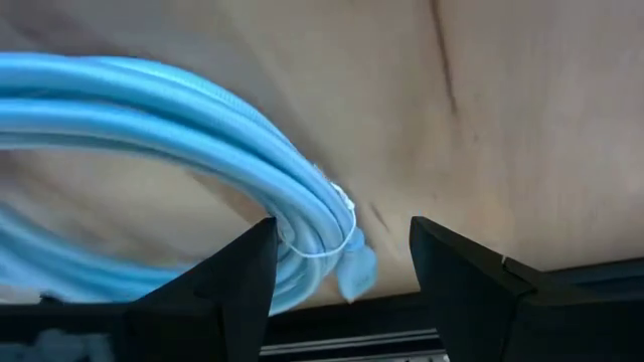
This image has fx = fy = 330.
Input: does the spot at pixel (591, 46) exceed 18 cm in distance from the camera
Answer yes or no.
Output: no
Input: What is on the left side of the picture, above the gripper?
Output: A coiled blue cable or cord
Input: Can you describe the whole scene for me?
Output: A bundle of light blue cable or cord, held together with a thin pale tie, lies over a tan, wood-like surface. Two black gripper fingers reach in from the bottom edge, and there is a dark strip along the lower part of the picture.
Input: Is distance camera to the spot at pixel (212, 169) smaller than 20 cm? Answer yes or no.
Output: yes
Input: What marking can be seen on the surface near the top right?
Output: A dark, thin streak
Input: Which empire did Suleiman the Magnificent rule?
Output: Suleiman the Magnificent ruled the Ottoman Empire.
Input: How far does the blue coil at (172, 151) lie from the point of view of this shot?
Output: 8.6 cm
